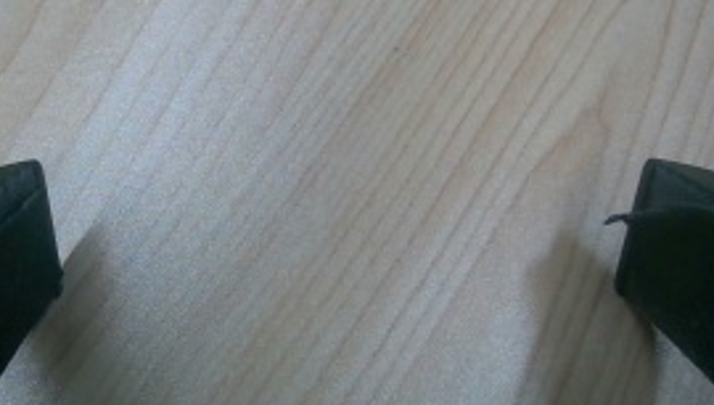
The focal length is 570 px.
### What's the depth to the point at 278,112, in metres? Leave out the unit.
0.107

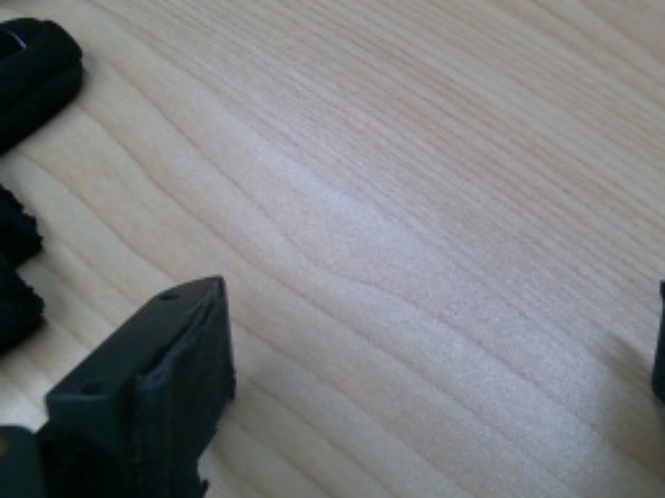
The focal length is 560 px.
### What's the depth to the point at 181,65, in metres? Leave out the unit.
0.150

